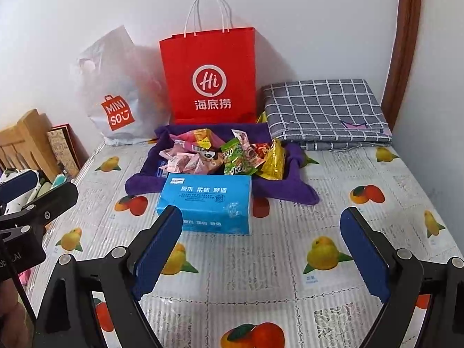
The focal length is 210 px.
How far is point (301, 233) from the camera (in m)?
0.337
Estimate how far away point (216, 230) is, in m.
0.333
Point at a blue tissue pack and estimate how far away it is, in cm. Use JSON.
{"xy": [214, 204], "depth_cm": 31.7}
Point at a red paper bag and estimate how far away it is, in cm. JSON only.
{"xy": [209, 67], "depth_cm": 46.8}
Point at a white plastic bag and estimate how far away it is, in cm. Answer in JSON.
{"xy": [121, 94], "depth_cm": 44.0}
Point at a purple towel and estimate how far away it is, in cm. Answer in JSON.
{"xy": [144, 182], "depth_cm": 38.9}
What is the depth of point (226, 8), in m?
0.469
